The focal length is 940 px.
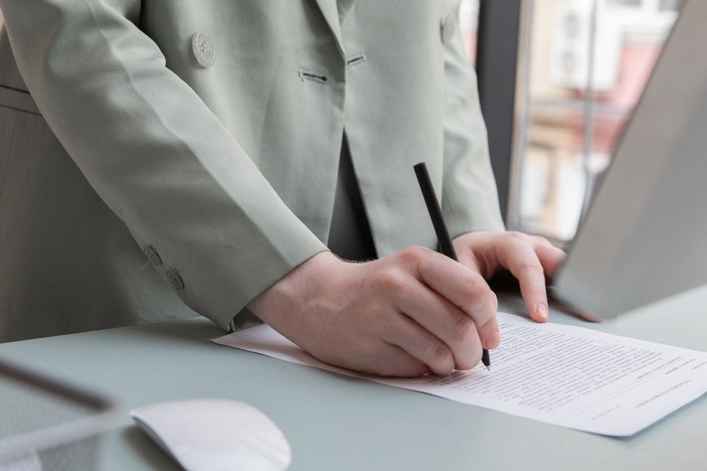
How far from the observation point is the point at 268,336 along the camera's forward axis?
2.85 feet

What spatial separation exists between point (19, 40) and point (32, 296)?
0.28m

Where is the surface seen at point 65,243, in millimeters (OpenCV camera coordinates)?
(-305, 8, 1002)

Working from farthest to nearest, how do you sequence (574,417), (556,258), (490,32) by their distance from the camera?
1. (490,32)
2. (556,258)
3. (574,417)

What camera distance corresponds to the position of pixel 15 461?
0.98 feet

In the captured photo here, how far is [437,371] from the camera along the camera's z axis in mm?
744

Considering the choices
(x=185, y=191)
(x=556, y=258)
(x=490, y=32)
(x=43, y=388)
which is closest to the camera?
(x=43, y=388)

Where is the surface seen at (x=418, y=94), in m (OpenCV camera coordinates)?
(0.08, -0.17, 1.14)

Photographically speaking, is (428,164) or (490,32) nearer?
(428,164)

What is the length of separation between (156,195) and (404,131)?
371 millimetres

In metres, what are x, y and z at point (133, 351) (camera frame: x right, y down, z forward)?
(-0.19, 0.10, 0.80)

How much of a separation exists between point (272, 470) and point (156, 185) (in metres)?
0.38

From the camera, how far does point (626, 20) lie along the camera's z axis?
665cm

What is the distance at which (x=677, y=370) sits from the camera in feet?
2.52

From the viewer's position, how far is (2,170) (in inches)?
41.3

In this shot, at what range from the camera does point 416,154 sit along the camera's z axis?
1.13m

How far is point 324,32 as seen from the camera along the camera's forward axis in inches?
40.0

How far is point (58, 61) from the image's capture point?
0.86m

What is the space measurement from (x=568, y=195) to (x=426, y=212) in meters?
6.17

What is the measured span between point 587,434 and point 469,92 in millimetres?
815

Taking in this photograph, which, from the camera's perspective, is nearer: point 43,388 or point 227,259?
point 43,388

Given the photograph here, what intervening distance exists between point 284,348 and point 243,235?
106mm

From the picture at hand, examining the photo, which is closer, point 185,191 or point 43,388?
point 43,388
